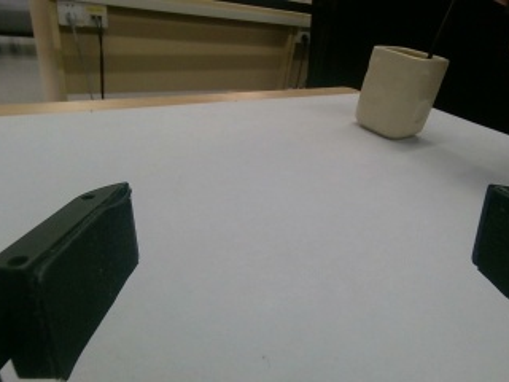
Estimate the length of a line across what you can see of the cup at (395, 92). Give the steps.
True span ~ 9.6 cm
Opposite edges: (364, 83), (433, 103)
Apparent span = sqrt((433 - 364)**2 + (103 - 83)**2) = 72 px
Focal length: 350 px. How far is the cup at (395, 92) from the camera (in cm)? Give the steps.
Depth = focal length * true span / apparent span = 350 * 9.6 / 72 = 46.7 cm
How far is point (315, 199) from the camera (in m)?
0.306
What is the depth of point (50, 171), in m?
0.274
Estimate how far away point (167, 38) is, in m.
1.530
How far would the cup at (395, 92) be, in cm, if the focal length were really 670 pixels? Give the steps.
Depth = focal length * true span / apparent span = 670 * 9.6 / 72 = 89.3 cm
